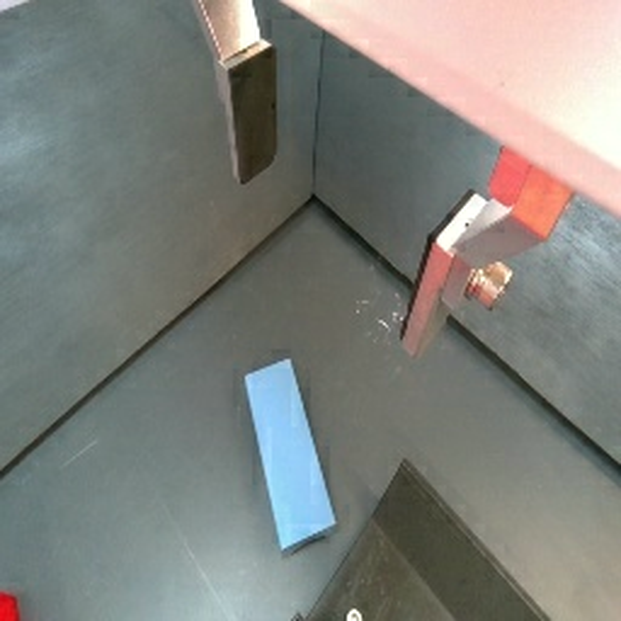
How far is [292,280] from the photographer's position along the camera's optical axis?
0.367 metres

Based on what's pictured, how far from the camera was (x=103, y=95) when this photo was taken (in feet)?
0.988

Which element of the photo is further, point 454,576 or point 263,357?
point 263,357

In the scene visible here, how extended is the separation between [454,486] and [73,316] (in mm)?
308

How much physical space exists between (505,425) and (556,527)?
0.060 m

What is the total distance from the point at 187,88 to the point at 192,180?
60mm

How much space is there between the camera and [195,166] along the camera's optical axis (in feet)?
1.119

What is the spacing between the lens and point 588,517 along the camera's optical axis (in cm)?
26.7

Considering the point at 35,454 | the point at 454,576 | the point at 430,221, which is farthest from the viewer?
the point at 430,221

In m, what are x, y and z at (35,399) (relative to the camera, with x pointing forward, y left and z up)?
(0.288, 0.205, -0.049)

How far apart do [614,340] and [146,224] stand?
372mm

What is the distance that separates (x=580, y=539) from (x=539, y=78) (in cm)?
29.1

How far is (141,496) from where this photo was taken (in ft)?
0.909

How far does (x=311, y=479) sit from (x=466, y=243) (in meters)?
0.188

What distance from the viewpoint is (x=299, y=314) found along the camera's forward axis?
1.146 ft

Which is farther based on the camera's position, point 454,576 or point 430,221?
point 430,221

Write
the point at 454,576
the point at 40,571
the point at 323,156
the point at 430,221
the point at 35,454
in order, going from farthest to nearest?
the point at 323,156, the point at 430,221, the point at 35,454, the point at 40,571, the point at 454,576

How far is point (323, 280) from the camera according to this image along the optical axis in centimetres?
36.7

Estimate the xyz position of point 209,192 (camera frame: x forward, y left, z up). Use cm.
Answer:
(34.9, 8.6, 8.3)

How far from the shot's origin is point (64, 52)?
0.943 feet

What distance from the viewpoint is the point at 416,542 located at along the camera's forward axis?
246mm

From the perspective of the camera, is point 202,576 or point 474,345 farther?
point 474,345

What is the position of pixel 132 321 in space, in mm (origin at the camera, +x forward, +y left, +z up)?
(320, 145, -5)
